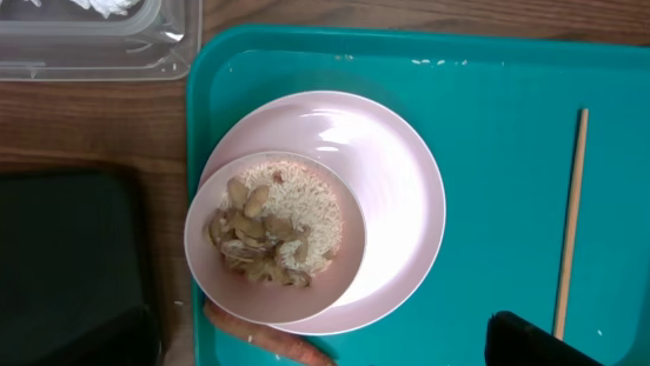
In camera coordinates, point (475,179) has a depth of 12 in.
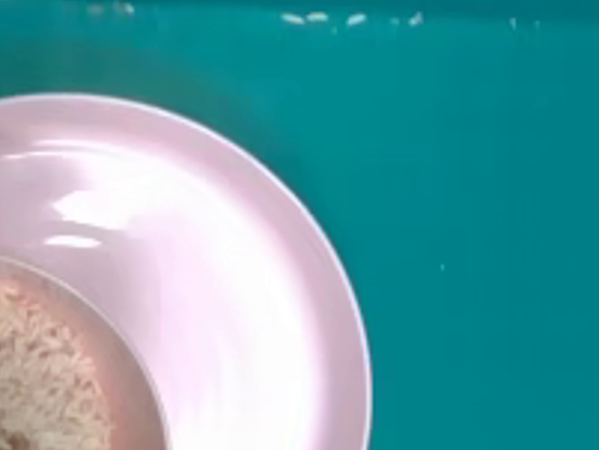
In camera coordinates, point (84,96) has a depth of 11 in.
